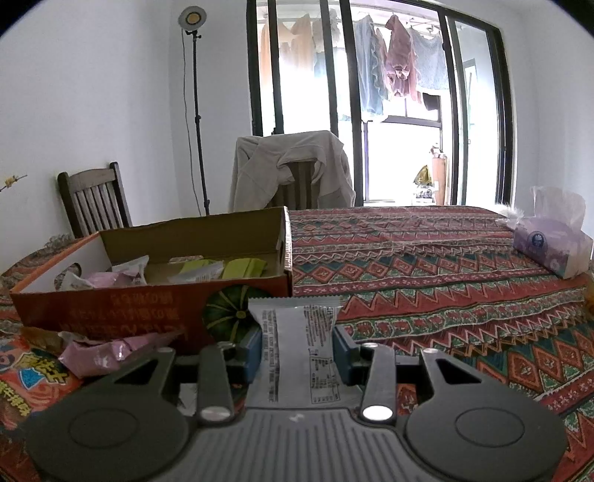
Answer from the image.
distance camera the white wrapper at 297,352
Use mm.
121 millimeters
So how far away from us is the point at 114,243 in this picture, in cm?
39.0 centimeters
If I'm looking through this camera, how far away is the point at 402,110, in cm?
303.2 centimeters
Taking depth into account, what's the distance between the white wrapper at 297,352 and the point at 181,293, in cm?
10.8 centimeters
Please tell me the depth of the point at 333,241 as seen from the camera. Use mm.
448 millimeters
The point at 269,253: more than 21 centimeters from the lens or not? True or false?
True
